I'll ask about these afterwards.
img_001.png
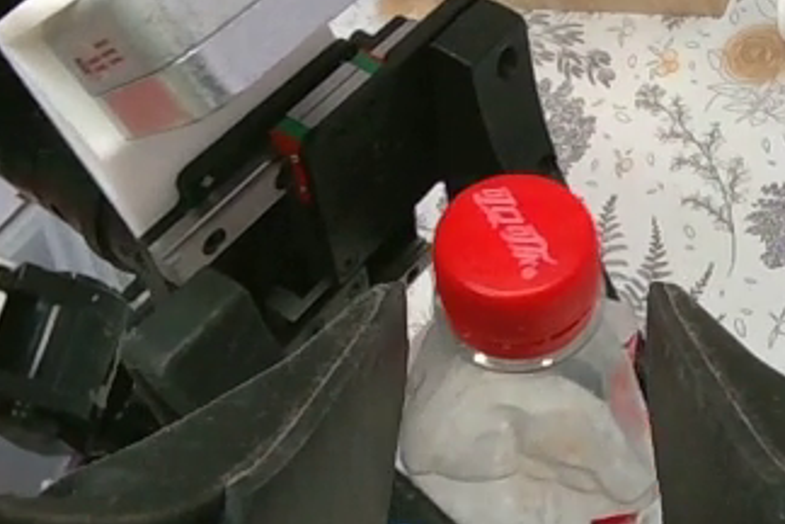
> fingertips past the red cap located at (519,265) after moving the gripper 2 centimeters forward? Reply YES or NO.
YES
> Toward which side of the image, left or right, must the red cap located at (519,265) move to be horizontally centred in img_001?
left
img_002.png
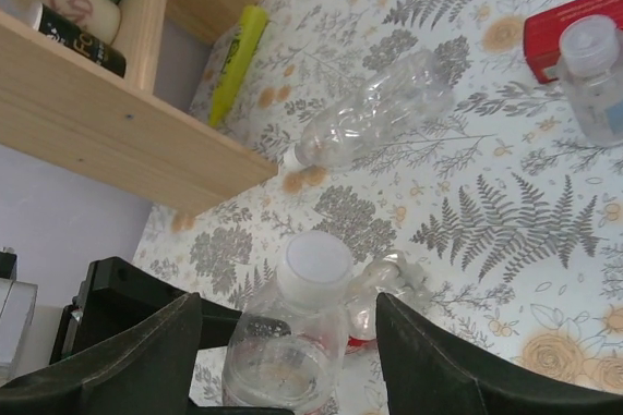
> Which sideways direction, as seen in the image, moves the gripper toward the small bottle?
right
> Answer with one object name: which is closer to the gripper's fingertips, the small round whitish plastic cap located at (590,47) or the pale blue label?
the small round whitish plastic cap
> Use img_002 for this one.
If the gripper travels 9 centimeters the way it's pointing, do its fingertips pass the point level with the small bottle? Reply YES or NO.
NO
